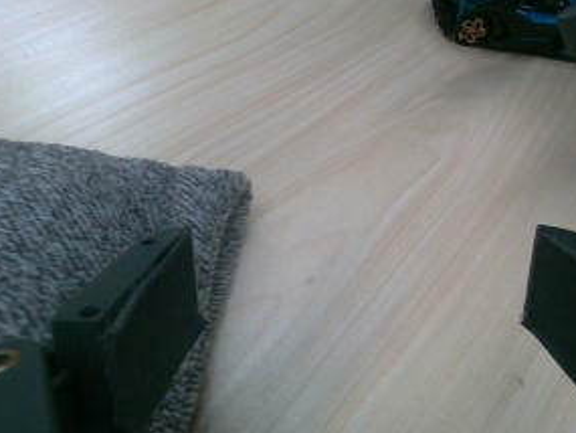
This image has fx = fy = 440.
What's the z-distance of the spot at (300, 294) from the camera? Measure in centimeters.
16.7 cm
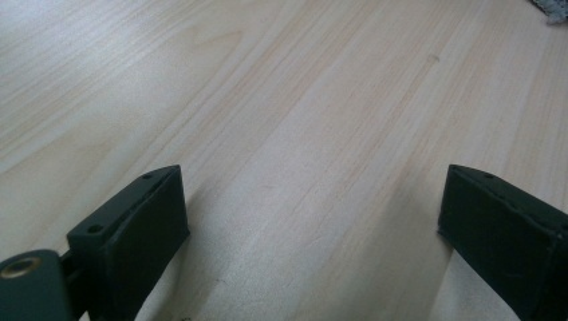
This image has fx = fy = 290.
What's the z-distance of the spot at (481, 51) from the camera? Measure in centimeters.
14.0 cm
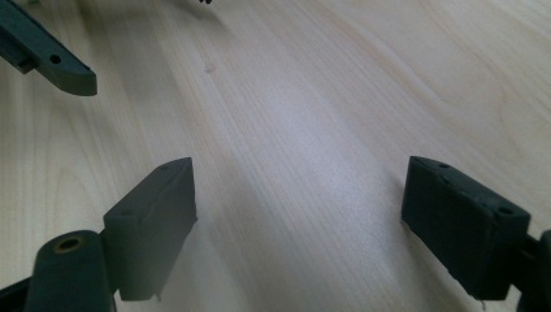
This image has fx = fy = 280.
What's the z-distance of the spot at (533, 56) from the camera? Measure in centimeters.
12.5 cm
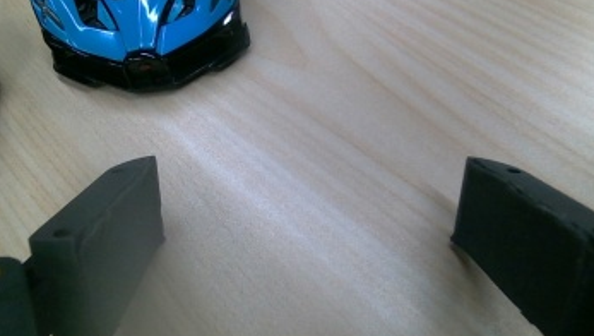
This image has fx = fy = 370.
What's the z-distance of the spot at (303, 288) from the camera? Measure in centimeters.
9.7 cm
